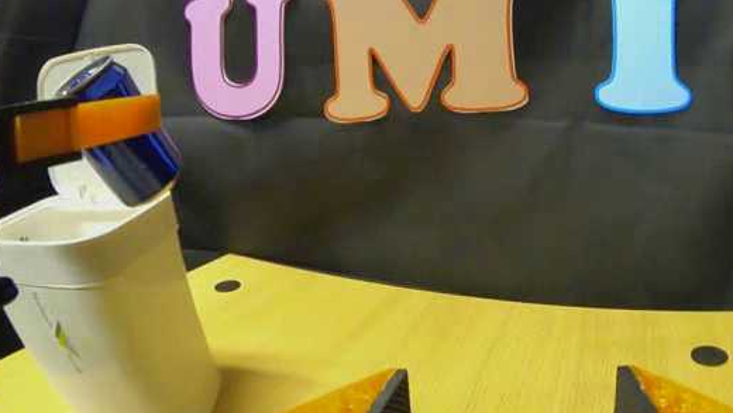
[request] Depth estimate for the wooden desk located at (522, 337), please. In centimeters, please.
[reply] approx. 60.0 cm
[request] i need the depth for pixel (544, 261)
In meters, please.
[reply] approx. 0.738 m
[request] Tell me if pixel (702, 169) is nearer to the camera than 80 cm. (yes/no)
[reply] yes
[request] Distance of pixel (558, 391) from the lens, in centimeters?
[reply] approx. 46.6 cm
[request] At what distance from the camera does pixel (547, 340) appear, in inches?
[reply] approx. 22.9 in
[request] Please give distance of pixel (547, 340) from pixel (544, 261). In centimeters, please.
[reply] approx. 19.8 cm
